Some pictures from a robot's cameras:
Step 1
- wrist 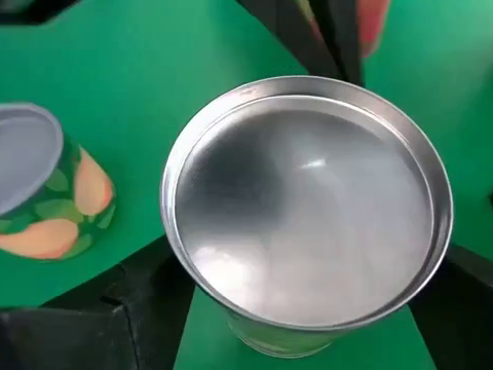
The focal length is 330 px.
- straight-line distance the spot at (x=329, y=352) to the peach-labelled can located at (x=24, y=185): 16 cm
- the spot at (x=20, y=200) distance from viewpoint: 15 cm
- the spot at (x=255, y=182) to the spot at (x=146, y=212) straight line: 14 cm
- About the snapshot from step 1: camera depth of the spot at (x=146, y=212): 21 cm
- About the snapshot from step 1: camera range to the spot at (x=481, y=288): 6 cm
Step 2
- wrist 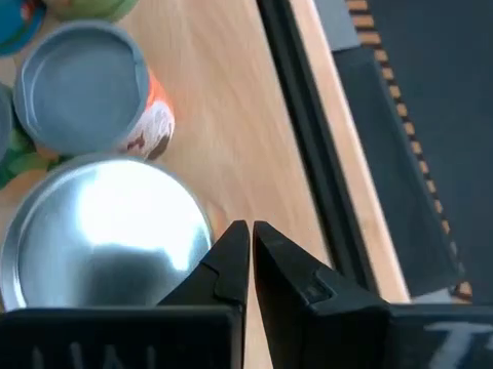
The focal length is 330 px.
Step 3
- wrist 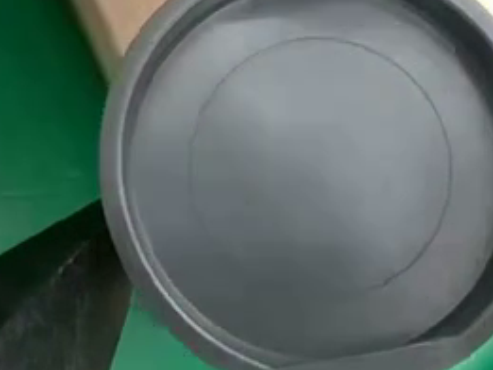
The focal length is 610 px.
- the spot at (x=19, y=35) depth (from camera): 16 cm
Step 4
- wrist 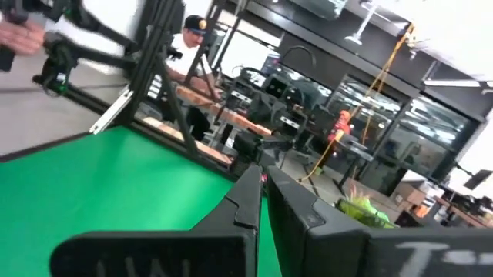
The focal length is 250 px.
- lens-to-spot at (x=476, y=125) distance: 412 cm
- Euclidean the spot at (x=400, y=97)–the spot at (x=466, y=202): 180 cm
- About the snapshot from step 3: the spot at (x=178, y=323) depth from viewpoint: 9 cm
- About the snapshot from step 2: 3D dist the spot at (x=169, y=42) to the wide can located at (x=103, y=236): 15 cm
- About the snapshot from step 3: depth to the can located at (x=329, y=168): 9 cm
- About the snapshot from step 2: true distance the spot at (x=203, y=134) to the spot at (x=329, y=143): 9 cm
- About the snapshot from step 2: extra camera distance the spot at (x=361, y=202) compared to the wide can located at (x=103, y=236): 12 cm
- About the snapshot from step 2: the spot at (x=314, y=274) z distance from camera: 7 cm
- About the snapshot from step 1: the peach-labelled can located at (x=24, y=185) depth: 16 cm
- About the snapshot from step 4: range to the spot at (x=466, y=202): 320 cm
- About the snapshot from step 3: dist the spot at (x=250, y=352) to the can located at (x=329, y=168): 3 cm
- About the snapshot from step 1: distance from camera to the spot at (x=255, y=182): 8 cm
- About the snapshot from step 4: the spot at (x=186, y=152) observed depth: 77 cm
